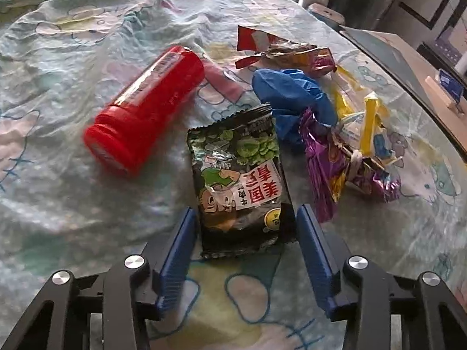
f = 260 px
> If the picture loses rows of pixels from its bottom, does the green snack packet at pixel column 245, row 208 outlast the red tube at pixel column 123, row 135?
No
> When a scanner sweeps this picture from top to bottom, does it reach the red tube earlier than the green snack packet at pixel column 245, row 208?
Yes
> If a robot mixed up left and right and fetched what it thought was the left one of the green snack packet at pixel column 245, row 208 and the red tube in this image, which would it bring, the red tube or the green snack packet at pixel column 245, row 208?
The green snack packet
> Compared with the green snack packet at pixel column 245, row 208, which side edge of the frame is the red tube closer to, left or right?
Left
